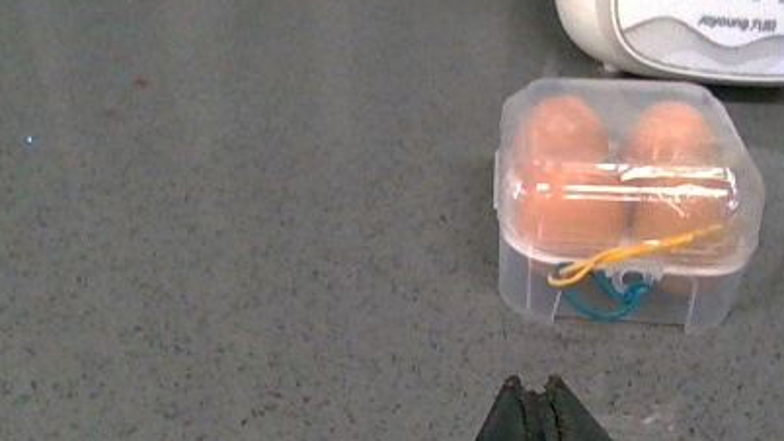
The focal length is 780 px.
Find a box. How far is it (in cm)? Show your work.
Position in the image: (628, 180)
Endpoints: (493, 193), (762, 212)
Span in pixels = sqrt((762 - 493)^2 + (212 - 193)^2) = 270 px
True span ≈ 10.0 cm
Distance = focal length * true span / span in pixels = 780 * 10.0 / 270 = 28.9 cm
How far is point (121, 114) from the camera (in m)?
0.45
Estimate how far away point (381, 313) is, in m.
0.31
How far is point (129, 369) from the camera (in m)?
0.28
